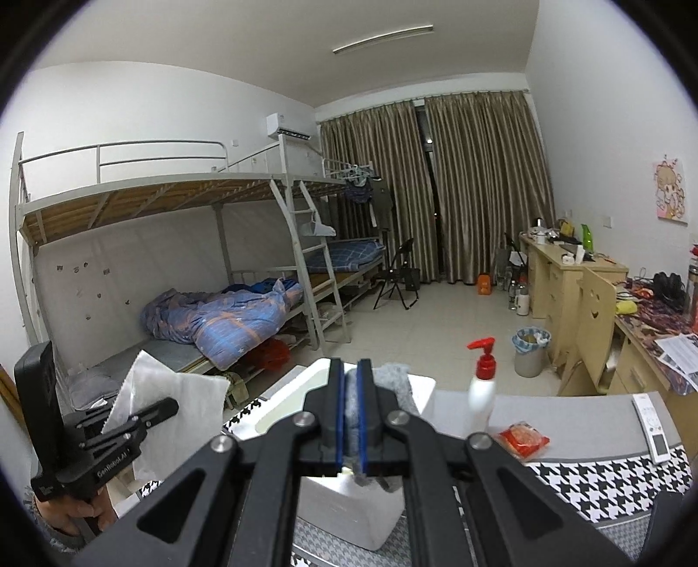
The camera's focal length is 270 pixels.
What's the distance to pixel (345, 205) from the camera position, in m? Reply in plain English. That's 4.07 m.
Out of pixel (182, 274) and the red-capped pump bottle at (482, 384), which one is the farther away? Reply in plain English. Pixel (182, 274) is the more distant one.
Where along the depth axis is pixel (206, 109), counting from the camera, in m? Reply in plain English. 2.06 m.
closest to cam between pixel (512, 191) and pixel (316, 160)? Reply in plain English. The nearer one is pixel (512, 191).
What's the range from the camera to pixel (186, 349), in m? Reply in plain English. Its depth is about 1.48 m.
